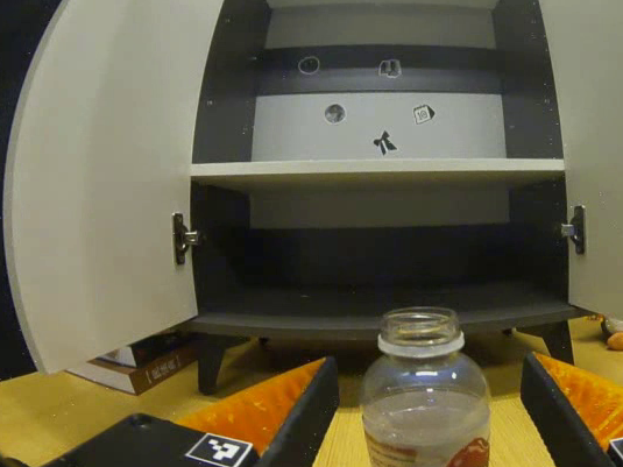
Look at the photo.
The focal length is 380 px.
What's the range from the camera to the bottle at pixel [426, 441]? Somewhere near 13.6cm.
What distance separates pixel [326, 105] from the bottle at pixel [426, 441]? It's about 66.3cm.
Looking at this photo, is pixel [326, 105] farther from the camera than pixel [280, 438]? Yes
